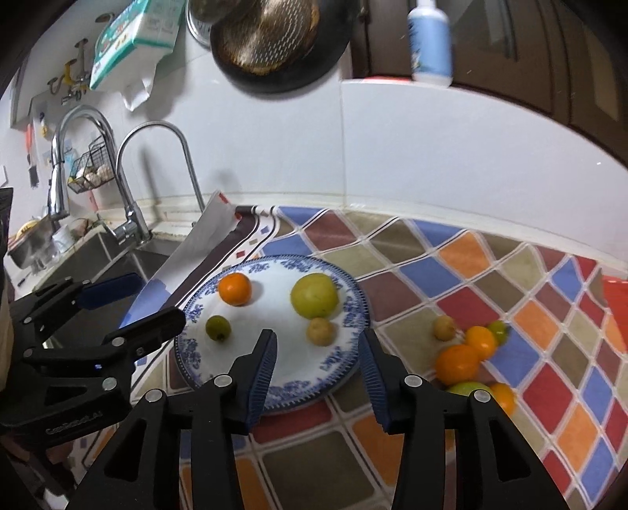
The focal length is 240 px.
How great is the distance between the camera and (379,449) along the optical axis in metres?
0.148

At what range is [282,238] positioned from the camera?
40.5 cm

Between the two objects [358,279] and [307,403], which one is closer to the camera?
[307,403]

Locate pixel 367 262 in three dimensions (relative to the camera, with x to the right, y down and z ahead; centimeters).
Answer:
(7.0, -1.1, 33.5)

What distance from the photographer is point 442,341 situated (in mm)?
222

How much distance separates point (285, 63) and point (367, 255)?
0.303 metres

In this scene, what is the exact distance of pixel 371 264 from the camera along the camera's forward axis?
331 millimetres

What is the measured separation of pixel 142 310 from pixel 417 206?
1.498 feet

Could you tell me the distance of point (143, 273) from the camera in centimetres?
40.2

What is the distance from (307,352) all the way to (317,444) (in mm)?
90

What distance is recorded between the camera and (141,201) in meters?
0.556

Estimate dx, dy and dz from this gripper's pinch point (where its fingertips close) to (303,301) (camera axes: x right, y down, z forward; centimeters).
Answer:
(-1.4, -0.5, 10.8)

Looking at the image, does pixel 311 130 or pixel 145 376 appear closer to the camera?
pixel 145 376

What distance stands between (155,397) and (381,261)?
1.033 ft

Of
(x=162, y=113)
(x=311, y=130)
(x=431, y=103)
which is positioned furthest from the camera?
(x=162, y=113)

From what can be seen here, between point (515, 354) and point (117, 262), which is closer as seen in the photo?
point (515, 354)

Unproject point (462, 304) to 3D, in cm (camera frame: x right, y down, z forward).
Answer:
(17.9, 4.2, 25.8)

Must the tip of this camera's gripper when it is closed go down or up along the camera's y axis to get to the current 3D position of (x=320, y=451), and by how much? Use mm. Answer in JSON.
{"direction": "down", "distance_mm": 106}

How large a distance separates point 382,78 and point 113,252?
0.736 metres

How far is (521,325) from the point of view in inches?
8.49

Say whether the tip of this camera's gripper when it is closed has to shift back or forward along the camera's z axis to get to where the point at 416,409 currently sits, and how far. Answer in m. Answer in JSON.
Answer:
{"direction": "back", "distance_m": 0.067}

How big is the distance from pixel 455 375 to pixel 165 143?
2.111ft

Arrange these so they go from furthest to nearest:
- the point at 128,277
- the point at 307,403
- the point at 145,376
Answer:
1. the point at 145,376
2. the point at 307,403
3. the point at 128,277

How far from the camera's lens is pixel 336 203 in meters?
0.389

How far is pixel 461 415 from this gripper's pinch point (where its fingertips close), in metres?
0.085

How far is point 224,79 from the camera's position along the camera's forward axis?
297 millimetres

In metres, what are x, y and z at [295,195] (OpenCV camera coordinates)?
(-0.039, -0.131, 0.409)
